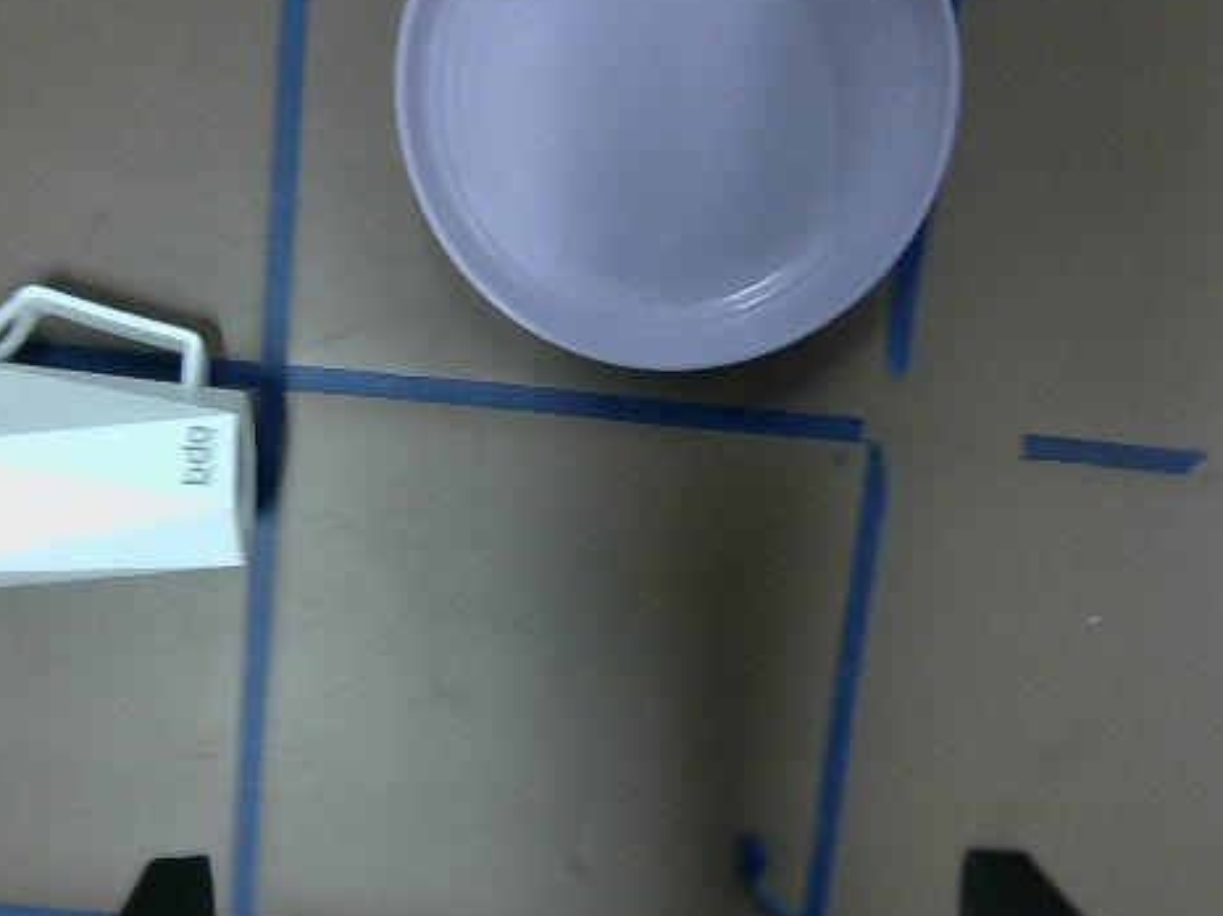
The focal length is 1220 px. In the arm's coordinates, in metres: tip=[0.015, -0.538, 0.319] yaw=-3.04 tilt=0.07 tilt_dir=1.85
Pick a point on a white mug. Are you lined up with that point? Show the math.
White mug: at (69, 498)
Going straight down, the gripper lands at: (520, 432)
Error right in the image ≈ -0.154 m
Error up in the image ≈ -0.008 m
Image right, in the arm's axes = (cos(yaw), sin(yaw)) = (cos(-3.04), sin(-3.04)) = (-0.995, -0.101)
Image up, in the arm's axes = (-sin(yaw), cos(yaw)) = (0.101, -0.995)
Move = error right × image right + error up × image up = -0.154 × (-0.995, -0.101) + (-0.008) × (0.101, -0.995) = (0.152, 0.024) m
Goal = tip + move = (0.015, -0.538) + (0.152, 0.024) = (0.167, -0.514) m
Length of the move = √(0.152² + 0.024²) = 0.154 m
Lined up (within 0.02 m)? 0.154 ≥ 0.02, so no
